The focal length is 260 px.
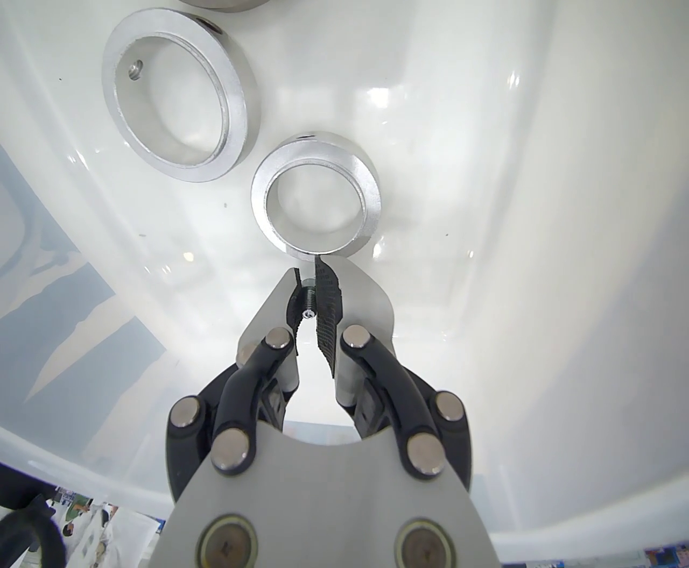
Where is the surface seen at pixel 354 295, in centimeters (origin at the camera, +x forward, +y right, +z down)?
(10.1, 0.9, 0.9)

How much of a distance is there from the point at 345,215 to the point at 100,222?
12.5 centimetres

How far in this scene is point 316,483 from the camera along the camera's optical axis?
0.05 m

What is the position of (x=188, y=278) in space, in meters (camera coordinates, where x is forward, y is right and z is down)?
(0.150, -0.083, 0.003)

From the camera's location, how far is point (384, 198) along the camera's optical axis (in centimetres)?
10.6

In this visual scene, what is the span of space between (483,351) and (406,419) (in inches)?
5.03

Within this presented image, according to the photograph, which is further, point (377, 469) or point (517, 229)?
point (517, 229)

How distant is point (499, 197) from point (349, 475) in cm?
10.7

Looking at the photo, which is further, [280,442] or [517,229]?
[517,229]

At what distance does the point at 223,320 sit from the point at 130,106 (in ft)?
0.41

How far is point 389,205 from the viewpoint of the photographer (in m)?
0.11

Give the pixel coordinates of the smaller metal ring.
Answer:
(370, 196)

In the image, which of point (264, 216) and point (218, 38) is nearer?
point (218, 38)

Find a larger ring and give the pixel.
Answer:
[237, 111]

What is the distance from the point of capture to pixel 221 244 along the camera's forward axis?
0.431 feet

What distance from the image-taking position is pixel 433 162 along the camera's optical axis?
0.10 m

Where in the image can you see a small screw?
(307, 304)

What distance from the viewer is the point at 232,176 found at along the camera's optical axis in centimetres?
10.8

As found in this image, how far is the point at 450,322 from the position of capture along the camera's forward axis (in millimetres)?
149

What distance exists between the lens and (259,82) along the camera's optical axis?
0.09 meters
